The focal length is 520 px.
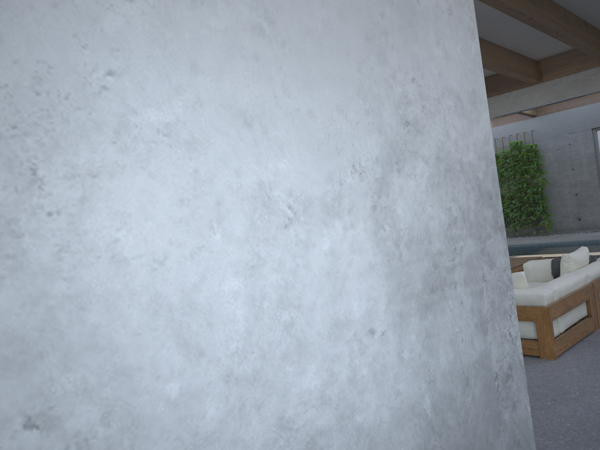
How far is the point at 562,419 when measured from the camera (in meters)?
3.03

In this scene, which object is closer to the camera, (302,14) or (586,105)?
(302,14)

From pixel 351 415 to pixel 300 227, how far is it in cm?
47

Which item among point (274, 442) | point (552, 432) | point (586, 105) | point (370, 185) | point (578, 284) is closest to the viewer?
point (274, 442)

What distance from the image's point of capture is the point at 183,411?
0.95 meters

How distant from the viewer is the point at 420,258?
1.48m

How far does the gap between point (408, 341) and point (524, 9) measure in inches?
235

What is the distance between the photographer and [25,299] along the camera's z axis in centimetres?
79

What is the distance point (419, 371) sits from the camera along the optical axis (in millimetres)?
1429

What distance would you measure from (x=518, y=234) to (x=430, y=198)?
13506mm

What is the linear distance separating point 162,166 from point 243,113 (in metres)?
0.23

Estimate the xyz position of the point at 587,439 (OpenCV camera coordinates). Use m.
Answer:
(1.53, 1.14, 2.76)

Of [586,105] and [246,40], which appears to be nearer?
[246,40]

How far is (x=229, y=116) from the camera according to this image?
1.07m

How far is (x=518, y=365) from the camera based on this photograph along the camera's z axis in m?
1.81

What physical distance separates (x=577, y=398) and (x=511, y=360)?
1939mm

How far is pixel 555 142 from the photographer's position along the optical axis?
13.1m

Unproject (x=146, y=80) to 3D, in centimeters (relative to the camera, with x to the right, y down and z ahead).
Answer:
(-28, -27, 96)

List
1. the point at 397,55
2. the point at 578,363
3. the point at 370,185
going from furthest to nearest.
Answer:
the point at 578,363
the point at 397,55
the point at 370,185

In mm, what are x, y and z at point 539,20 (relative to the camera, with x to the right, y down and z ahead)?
(2950, -2518, 6388)

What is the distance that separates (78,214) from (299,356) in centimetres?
56

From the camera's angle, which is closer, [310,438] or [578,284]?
[310,438]

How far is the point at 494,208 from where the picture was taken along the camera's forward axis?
1791 mm
